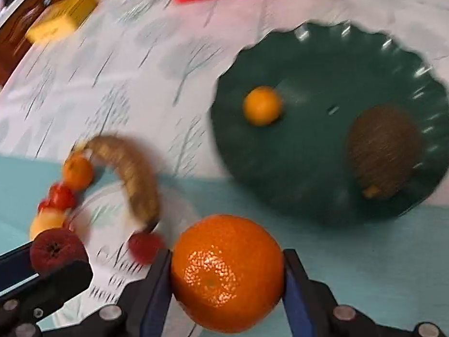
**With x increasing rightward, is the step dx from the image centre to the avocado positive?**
yes

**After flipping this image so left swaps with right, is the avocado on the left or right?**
left

